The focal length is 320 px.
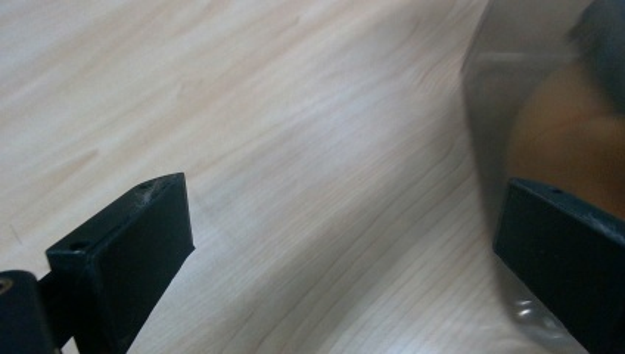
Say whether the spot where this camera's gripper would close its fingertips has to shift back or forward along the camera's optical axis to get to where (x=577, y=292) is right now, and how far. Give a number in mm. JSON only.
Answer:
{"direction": "back", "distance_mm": 46}

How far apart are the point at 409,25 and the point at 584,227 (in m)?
0.229

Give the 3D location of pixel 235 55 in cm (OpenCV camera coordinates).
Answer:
(-5.9, -9.2, 24.1)

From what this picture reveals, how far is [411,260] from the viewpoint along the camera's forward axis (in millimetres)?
185

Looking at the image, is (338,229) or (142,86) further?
(142,86)

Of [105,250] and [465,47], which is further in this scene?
[465,47]

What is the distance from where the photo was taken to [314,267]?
183 mm

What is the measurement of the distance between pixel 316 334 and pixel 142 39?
0.247 metres

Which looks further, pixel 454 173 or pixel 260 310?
pixel 454 173

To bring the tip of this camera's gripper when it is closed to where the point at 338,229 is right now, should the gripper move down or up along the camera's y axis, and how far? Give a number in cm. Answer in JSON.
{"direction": "down", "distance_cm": 2.4}

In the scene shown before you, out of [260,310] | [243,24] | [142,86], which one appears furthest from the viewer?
[243,24]

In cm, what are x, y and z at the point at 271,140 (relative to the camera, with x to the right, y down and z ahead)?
(-2.7, -2.4, 21.4)

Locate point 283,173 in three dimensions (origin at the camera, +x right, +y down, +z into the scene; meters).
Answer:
(-0.018, -0.003, 0.205)

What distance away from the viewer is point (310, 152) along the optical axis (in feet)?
0.690

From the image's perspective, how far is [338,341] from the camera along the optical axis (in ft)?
0.556

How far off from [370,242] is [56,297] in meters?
0.156

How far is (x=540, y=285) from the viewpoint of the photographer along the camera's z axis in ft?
0.251

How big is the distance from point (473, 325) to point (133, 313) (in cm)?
17.1

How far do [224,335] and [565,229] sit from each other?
16.1 centimetres

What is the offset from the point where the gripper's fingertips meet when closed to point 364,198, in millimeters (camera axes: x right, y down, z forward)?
(23, 6, 85)

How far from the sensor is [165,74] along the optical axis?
0.771 feet

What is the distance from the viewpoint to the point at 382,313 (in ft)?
0.572

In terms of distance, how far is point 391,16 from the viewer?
0.256 metres

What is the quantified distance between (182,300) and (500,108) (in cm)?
24.0

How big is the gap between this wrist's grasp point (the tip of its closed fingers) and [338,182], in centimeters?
9.0

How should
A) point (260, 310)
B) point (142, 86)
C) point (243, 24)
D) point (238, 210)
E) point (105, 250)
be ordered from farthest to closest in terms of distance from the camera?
1. point (243, 24)
2. point (142, 86)
3. point (238, 210)
4. point (260, 310)
5. point (105, 250)

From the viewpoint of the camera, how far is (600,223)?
0.065 metres
